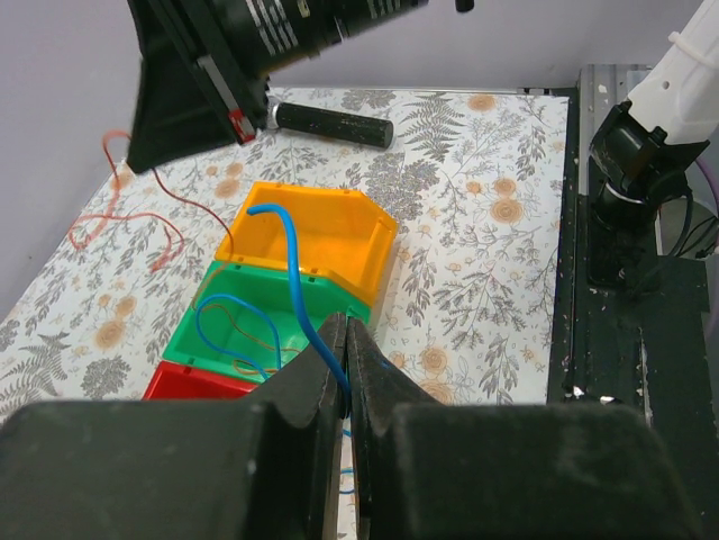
Given 100 cm, is the spot at pixel (464,191) nearer the camera than that?
a: Yes
b: No
a
Find the depth of the spot at pixel (543,170).
a: 58.1 cm
b: 38.7 cm
c: 25.7 cm
d: 17.1 cm
a
Let me know the depth of the spot at pixel (556,290).
a: 10.3 cm
b: 48.9 cm
c: 22.4 cm
b
Where along the depth axis is the spot at pixel (469,98), counting from the camera?
a: 277.4 cm
b: 68.3 cm
c: 137.7 cm
d: 559.1 cm
b
Depth reading at the spot at pixel (356,74)?
a: 130.0 cm
b: 219.7 cm
c: 77.0 cm
d: 45.6 cm
c
What is the true 3D distance from the spot at pixel (254,170) to the spot at pixel (143,244)?
a: 13.5 cm
b: 19.7 cm
b
